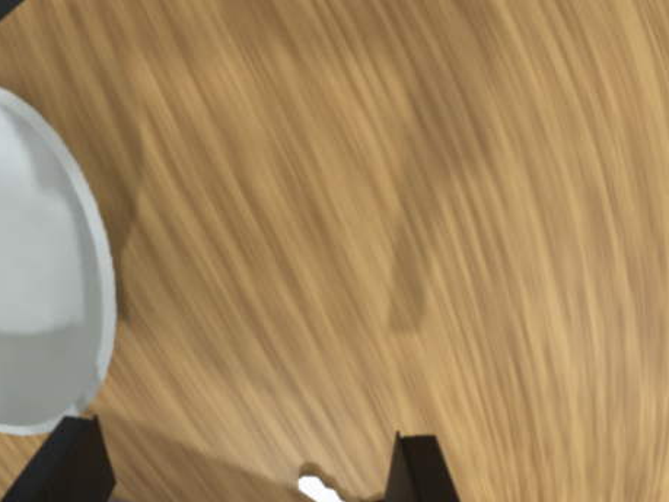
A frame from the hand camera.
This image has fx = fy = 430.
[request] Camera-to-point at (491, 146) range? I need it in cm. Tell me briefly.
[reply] Approximately 9.7 cm.
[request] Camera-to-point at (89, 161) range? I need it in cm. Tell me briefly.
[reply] Approximately 9.2 cm.
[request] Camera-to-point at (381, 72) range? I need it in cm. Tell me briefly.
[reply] Approximately 9.2 cm.
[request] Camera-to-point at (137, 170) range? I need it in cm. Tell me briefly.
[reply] Approximately 9.4 cm.
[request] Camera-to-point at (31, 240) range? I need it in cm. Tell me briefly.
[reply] Approximately 9.2 cm.
